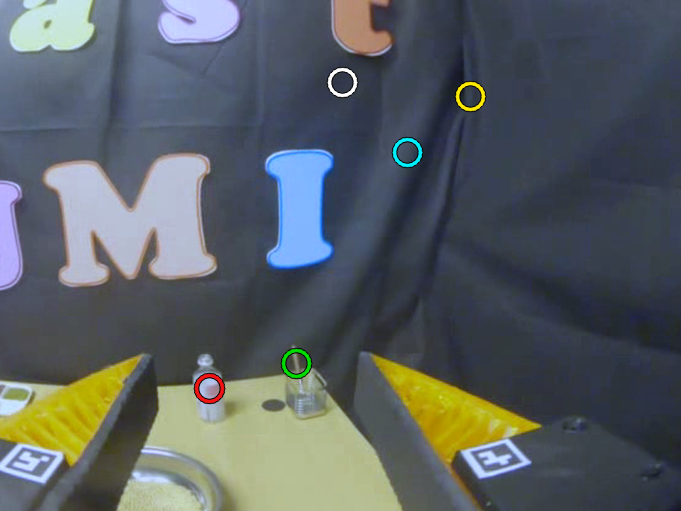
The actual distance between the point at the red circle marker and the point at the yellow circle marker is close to 1089 millimeters.
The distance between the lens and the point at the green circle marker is 992 millimeters.
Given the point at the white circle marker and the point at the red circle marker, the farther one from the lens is the point at the white circle marker.
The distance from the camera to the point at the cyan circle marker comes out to 1034 millimeters.
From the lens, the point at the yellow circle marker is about 1032 millimeters away.
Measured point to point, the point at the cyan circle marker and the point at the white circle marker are 276 millimeters apart.
